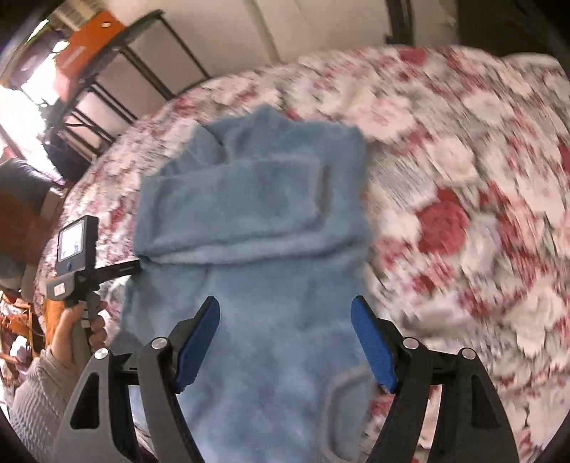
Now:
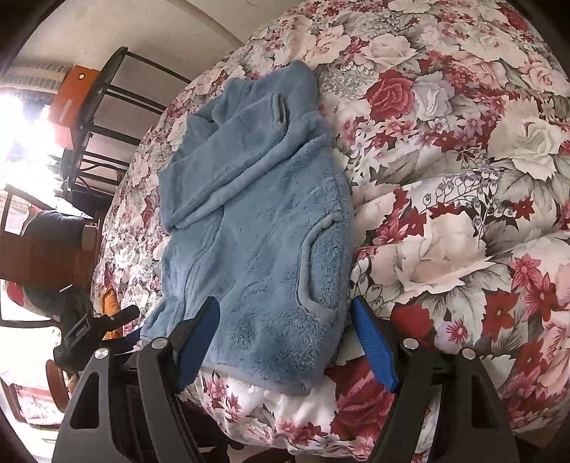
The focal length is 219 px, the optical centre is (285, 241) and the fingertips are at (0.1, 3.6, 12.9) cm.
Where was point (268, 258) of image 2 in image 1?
[272, 374]
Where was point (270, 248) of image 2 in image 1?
[275, 363]
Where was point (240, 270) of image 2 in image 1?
[234, 370]
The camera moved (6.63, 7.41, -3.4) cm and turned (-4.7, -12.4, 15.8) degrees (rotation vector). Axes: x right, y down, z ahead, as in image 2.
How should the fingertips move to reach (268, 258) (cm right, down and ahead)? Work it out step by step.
Match in image 1: (272, 374)
Lens distortion: too large to triangulate
Depth: about 19.2 cm
Right of the camera = (x - centre x) * depth / focal length = (268 - 285) * 19.2 / 219 = -1.5 cm
Down from the camera = (y - centre y) * depth / focal length = (258 - 241) * 19.2 / 219 = 1.5 cm
Offset = (right, down, depth) - fingertips = (-1.5, 1.5, 19.2) - (0.1, 3.6, 12.9) = (-1.6, -2.1, 6.3) cm
Would the fingertips close on that exact spot? no
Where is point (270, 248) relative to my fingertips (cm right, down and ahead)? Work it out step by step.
Match in image 1: (275, 363)
Lens distortion: too large to triangulate
Depth: about 19.8 cm
Right of the camera = (x - centre x) * depth / focal length = (270 - 285) * 19.8 / 219 = -1.4 cm
Down from the camera = (y - centre y) * depth / focal length = (248 - 241) * 19.8 / 219 = 0.6 cm
Offset = (right, down, depth) - fingertips = (-1.4, 0.6, 19.8) - (0.1, 3.6, 12.9) = (-1.5, -3.0, 6.9) cm
Would the fingertips close on that exact spot? no
